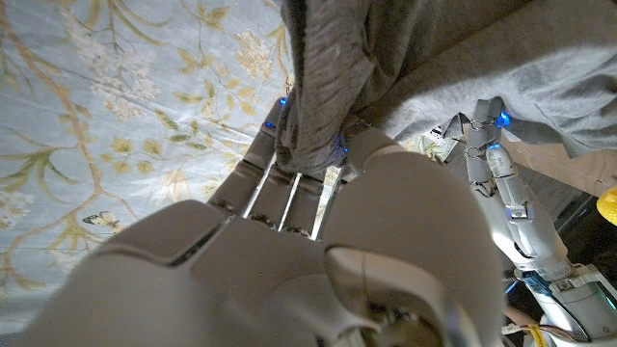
Q: How far back from the lens is the spot at [156, 169]?
A) 0.467 m
B) 0.306 m
C) 0.715 m
A: A
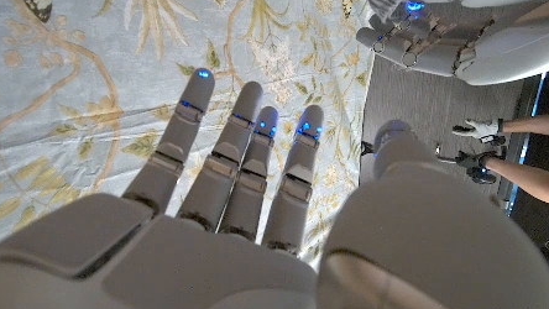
Q: How far back from the lens is the spot at [62, 178]?
A) 0.319 m
B) 0.542 m
A: A
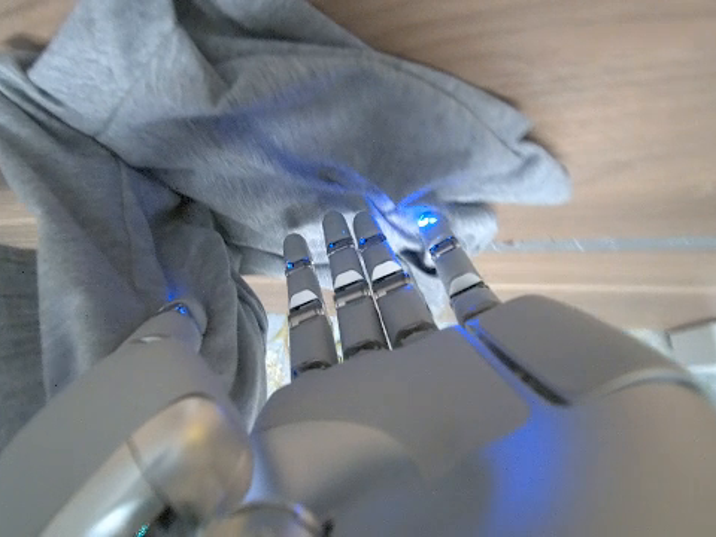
Q: How far back from the lens is the spot at [697, 309]?
A) 0.989 m
B) 1.594 m
C) 0.614 m
D) 0.381 m
A: D
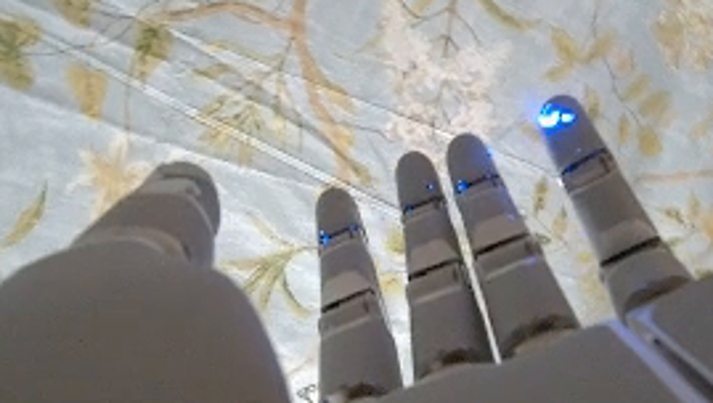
Q: How far back from the lens is the spot at [520, 157]?
A) 0.515 m
B) 0.245 m
A: A
